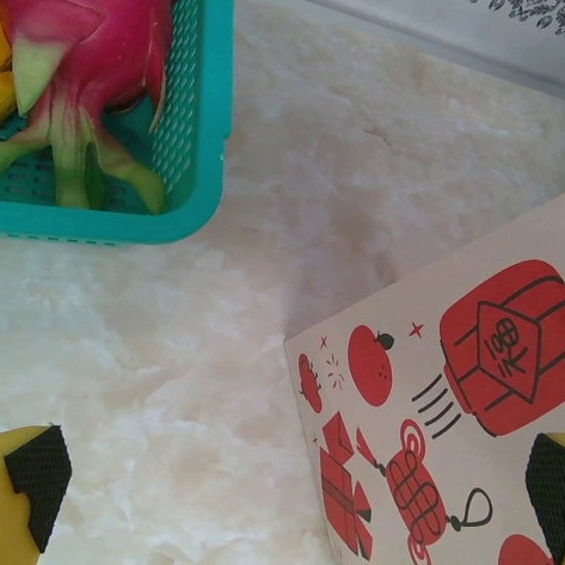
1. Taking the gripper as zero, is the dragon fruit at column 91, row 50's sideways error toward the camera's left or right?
Left.
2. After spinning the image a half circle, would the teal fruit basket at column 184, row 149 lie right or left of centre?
Right.
